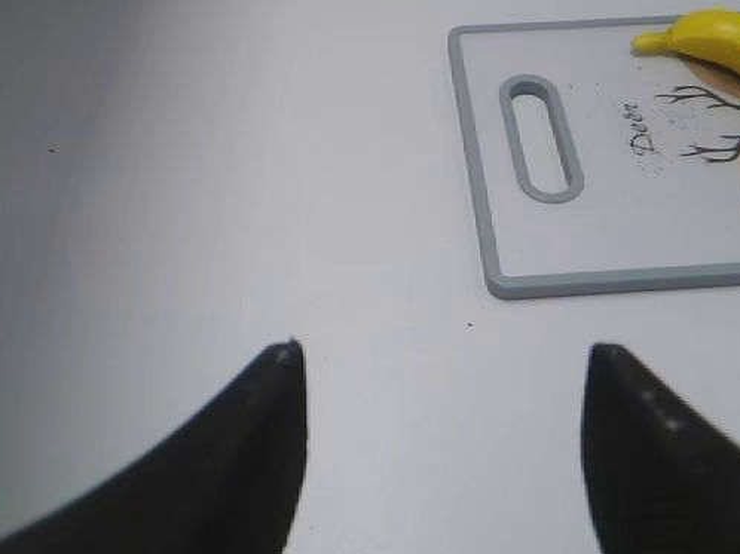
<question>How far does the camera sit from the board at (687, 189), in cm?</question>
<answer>That's 43.7 cm.</answer>
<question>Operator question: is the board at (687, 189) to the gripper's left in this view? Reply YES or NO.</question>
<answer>NO.</answer>
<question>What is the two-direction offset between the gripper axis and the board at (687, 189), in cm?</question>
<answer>It's 14.8 cm right and 7.2 cm down in the gripper's frame.</answer>
